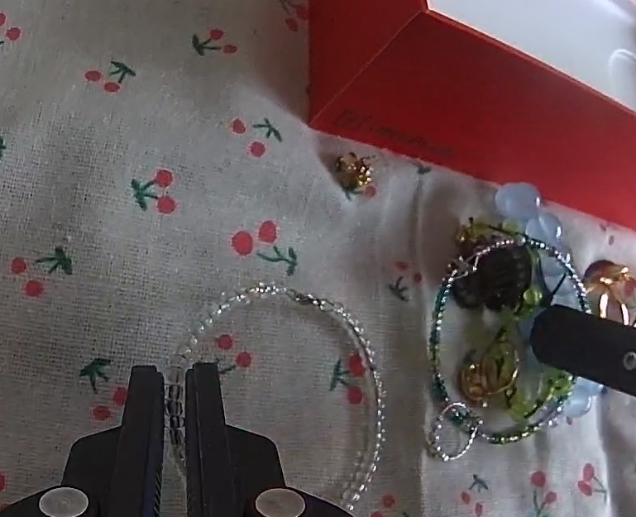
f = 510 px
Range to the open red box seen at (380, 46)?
14.3 cm
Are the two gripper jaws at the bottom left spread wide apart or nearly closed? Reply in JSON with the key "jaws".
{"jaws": "nearly closed"}
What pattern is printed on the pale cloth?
Red cherries with green leaves
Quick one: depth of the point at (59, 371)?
12.5 cm
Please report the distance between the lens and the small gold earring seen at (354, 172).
17.2 cm
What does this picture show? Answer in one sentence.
Black gripper jaws are around one side of a clear beaded loop on a patterned cloth, with a pile of other jewellery and a red box nearby.
